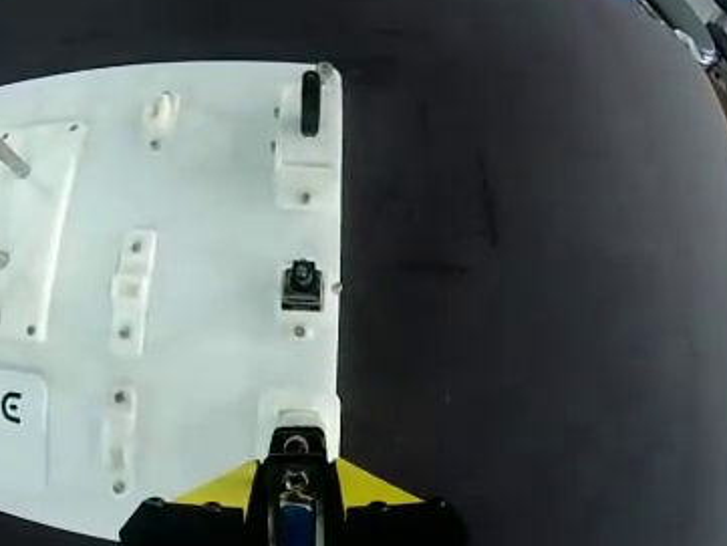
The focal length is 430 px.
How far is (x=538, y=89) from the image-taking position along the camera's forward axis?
262 mm

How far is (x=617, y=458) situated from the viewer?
207 mm

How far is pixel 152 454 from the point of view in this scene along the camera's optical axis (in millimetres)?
157

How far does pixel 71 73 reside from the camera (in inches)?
7.76

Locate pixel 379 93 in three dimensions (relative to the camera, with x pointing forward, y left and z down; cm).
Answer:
(23.4, -1.1, -10.5)

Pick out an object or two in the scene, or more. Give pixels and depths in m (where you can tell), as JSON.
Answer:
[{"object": "upright black plug", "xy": [313, 105], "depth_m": 0.165}, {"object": "board", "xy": [220, 244], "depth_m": 0.186}, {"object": "white socket block", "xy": [301, 416]}, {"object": "multi-pin plug", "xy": [293, 524], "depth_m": 0.083}, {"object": "small black connector", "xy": [301, 283], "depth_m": 0.167}]

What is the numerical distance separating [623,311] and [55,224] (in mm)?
321

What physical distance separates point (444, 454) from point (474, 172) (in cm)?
15.0

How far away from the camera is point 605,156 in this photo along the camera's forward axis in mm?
260

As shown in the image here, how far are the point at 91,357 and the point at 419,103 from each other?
221 millimetres

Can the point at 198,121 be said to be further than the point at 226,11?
No

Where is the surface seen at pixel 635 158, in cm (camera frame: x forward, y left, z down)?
(26.8, -20.8, -9.1)

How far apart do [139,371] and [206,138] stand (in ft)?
0.390

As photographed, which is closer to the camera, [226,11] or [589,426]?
[589,426]

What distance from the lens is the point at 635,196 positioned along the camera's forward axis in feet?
0.843

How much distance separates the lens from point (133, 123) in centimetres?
19.4

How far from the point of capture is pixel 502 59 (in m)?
0.263

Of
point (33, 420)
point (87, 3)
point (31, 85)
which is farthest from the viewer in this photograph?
point (87, 3)
